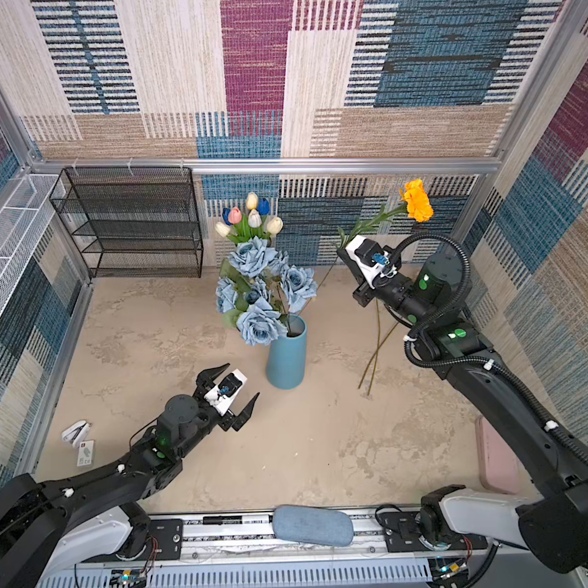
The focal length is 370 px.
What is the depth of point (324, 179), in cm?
104.3
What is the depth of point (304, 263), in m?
1.281
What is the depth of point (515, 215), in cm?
94.1
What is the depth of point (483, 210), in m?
1.074
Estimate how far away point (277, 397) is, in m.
0.961
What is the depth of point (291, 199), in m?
1.090
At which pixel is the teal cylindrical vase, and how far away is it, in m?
(286, 355), 0.855 m
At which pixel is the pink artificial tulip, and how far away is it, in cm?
(234, 216), 93.2 cm
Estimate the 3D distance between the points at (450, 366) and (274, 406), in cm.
50.9
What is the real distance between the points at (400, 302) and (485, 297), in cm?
63.0
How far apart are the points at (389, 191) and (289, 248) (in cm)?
34.4
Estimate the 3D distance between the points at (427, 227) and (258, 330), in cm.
79.1
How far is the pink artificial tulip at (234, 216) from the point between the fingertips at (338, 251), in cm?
33.3
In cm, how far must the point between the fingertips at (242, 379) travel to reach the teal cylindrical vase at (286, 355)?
11.9
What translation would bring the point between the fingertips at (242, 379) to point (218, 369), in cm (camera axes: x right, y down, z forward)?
-5.1, -2.8, -3.1
